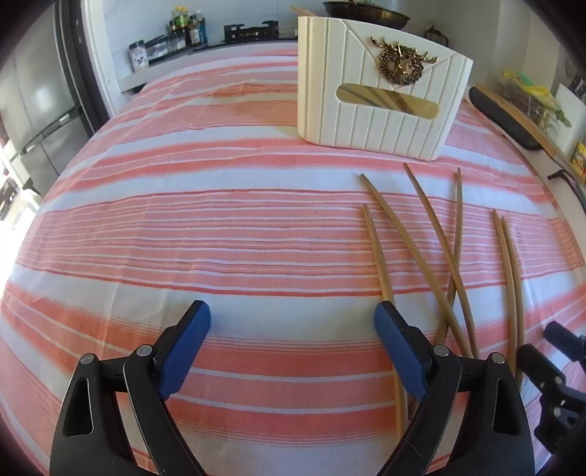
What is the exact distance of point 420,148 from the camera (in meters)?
0.185

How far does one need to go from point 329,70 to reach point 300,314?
177 millimetres

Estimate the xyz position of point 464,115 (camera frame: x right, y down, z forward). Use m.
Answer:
(0.353, -0.259, 0.302)

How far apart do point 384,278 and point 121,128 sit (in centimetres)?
43.5

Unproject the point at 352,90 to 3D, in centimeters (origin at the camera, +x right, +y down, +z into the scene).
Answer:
(5.1, -12.5, 15.1)

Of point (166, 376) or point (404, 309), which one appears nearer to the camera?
point (166, 376)

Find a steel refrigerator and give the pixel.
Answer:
(33, 110)

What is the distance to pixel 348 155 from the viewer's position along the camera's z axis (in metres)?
0.191

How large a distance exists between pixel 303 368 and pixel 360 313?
0.139ft

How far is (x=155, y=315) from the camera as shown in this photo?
0.112m

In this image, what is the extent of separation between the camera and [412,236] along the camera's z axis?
0.142 m

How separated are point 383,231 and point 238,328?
109 mm

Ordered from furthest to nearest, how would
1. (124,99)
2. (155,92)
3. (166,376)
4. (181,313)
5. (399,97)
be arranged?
(124,99) → (155,92) → (399,97) → (181,313) → (166,376)

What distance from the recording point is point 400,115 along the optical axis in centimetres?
16.0

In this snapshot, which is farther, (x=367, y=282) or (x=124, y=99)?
(x=124, y=99)

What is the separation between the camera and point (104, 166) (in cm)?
20.2

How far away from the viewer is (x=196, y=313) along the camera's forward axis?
3.82 inches

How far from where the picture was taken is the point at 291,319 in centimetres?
11.3
